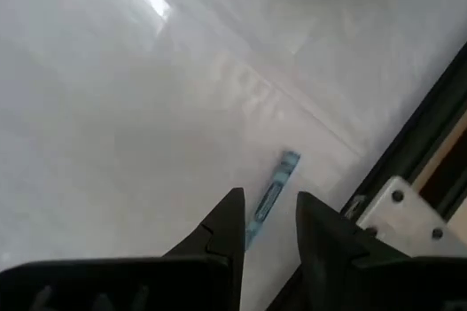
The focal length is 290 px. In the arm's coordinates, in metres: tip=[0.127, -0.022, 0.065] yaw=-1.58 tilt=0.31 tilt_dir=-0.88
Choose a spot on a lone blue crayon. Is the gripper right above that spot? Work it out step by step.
Lone blue crayon: at (270, 198)
Spot straight below the gripper: (237, 169)
Offset right in the image ≈ 0.022 m
Offset up in the image ≈ -0.020 m
Image right, in the arm's axes = (cos(yaw), sin(yaw)) = (cos(-1.58), sin(-1.58)) = (-0.009, -1.000)
Image up, in the arm's axes = (-sin(yaw), cos(yaw)) = (1.000, -0.009)
Move = offset right × image right + offset up × image up = 0.022 × (-0.009, -1.000) + (-0.020) × (1.000, -0.009) = (-0.020, -0.022) m
Goal = tip + move = (0.127, -0.022) + (-0.020, -0.022) = (0.107, -0.044) m
Length of the move = √((-0.020)² + (-0.022)²) = 0.030 m
Lined up (within 0.02 m)? 0.030 ≥ 0.02, so no
